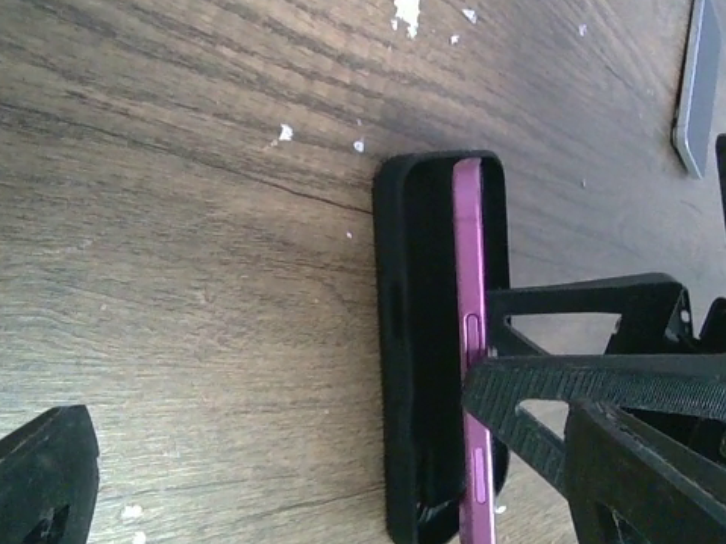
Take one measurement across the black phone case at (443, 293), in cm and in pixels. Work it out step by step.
Actual span ≈ 15.2 cm
Edge pixels: (437, 153), (454, 535)
Span in the image = √((454 - 437)² + (535 - 153)²) = 382 px
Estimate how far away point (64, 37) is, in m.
0.131
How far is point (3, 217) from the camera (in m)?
0.124
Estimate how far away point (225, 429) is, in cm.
16.7
